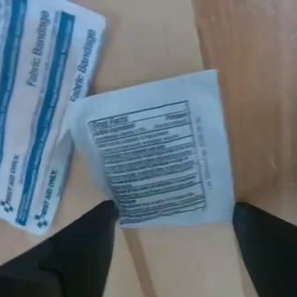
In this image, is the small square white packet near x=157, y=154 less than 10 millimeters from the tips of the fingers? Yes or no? no
